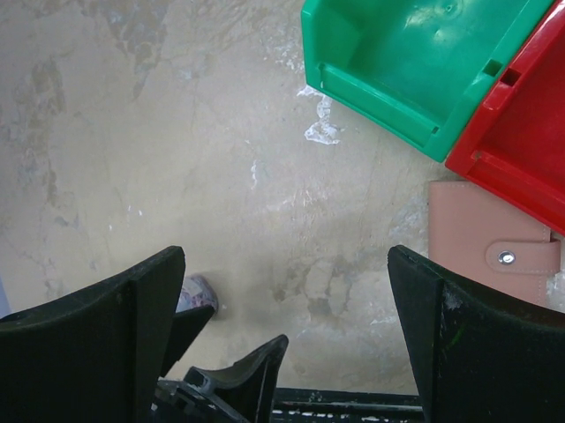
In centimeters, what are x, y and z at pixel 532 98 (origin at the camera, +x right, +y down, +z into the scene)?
(16.1, -7.8, 22.6)

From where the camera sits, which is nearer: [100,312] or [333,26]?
[100,312]

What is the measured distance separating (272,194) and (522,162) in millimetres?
206

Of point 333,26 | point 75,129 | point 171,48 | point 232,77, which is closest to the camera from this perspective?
point 333,26

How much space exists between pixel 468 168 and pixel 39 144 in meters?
0.601

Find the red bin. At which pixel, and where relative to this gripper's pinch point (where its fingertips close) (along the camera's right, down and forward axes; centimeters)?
(521,150), offset (16.0, -6.1, 8.4)

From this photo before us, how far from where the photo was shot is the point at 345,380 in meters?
0.336

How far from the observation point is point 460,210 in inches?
9.55

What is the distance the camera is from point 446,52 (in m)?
0.246

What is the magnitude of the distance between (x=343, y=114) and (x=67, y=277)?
524 millimetres

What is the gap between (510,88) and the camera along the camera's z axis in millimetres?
168

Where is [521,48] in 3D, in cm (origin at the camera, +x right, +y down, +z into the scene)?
(11.1, -8.0, 16.4)

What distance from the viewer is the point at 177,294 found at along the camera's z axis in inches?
5.53

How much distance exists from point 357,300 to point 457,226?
11.4 centimetres

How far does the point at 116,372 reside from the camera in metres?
0.091

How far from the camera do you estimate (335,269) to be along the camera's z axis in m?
0.321

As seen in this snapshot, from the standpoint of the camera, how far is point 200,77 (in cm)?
35.9

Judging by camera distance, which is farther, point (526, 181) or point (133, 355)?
point (526, 181)

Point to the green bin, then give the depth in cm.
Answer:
[415,62], 25.7 cm
